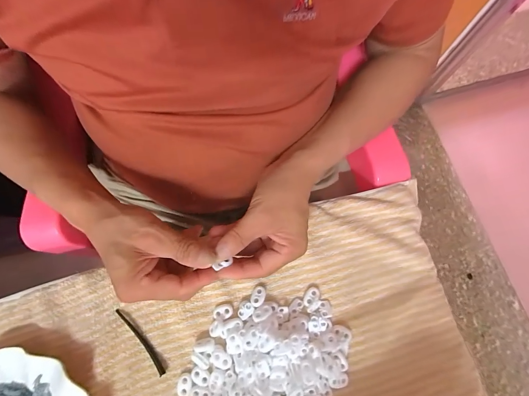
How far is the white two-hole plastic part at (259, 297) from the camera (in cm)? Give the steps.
Edge pixels: (261, 285), (254, 307)
True span: about 2.6 cm
Apparent span = sqrt((261 - 254)^2 + (307 - 285)^2) = 23 px
Focal length: about 260 px
Distance from the camera = focal length * true span / apparent span = 260 * 2.6 / 23 = 29.4 cm
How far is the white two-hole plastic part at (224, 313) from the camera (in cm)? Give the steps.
Edge pixels: (213, 312), (233, 312)
True span: about 2.3 cm
Apparent span = 233 - 213 = 20 px
Distance from the camera = focal length * true span / apparent span = 260 * 2.3 / 20 = 29.9 cm
